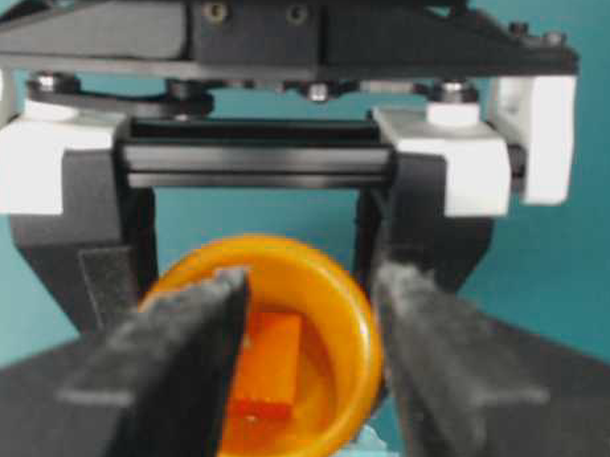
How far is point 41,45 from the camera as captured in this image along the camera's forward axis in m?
0.171

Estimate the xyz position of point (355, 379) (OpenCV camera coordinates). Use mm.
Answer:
(11, 35, 195)

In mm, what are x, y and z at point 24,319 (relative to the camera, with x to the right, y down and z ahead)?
(-99, 32, 305)

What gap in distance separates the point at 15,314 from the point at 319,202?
0.118 metres

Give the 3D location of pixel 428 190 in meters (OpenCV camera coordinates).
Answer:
(0.027, -0.008, 0.187)

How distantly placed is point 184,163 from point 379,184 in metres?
0.043

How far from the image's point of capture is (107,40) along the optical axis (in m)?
0.170

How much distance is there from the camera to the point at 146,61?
6.77 inches

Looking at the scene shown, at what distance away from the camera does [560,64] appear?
7.09 inches

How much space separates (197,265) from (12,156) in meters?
0.053

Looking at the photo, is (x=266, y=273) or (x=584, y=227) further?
(x=584, y=227)

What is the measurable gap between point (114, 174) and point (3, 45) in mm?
33

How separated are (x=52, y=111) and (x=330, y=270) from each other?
0.071 meters

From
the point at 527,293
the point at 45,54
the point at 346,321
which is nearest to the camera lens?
the point at 45,54

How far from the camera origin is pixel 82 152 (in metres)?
0.179

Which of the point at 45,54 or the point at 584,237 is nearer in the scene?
the point at 45,54

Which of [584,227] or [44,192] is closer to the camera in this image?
[44,192]

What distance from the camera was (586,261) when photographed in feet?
1.065

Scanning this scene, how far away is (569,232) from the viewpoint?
0.328 meters

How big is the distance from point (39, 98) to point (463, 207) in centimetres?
9.5

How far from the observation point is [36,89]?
18.6 centimetres

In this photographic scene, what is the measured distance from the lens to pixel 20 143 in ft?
0.586

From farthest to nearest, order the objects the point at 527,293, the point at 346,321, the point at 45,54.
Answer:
the point at 527,293, the point at 346,321, the point at 45,54
